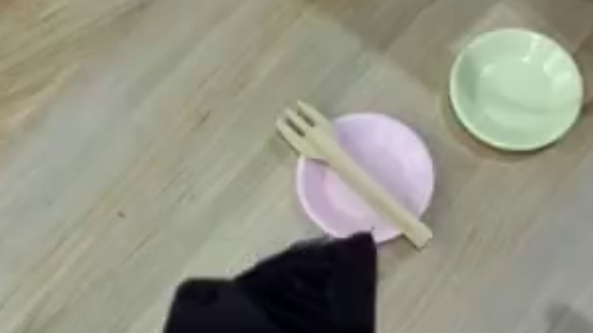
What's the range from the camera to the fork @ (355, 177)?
410 mm
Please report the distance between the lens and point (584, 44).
440 mm
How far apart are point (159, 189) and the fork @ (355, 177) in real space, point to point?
116 mm
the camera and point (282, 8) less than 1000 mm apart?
yes
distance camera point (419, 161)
415 mm
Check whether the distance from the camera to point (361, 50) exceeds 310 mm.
yes
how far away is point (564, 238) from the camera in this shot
400 mm
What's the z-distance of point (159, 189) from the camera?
433 mm
